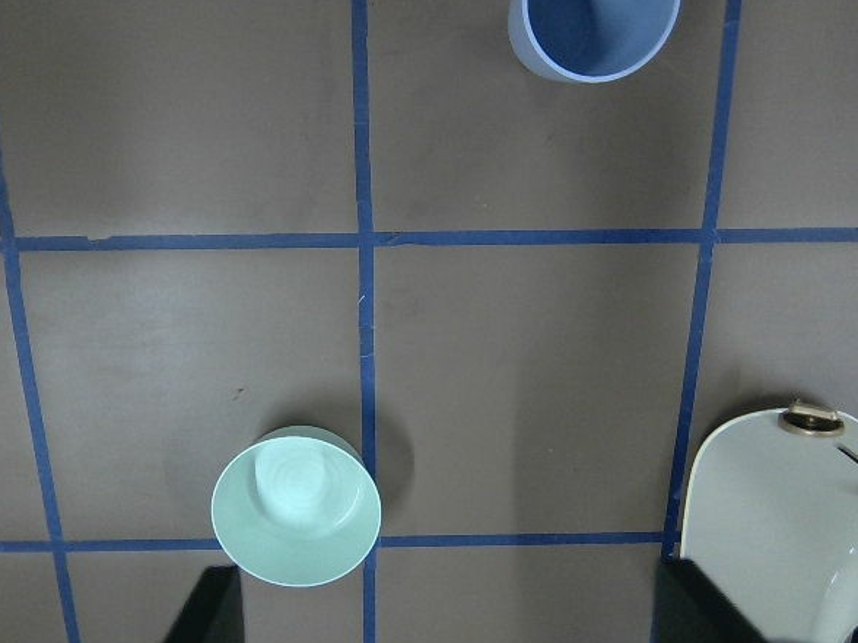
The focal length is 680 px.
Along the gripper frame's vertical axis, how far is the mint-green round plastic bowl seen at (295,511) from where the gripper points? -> 11.5 cm down
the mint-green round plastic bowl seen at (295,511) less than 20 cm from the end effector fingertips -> no
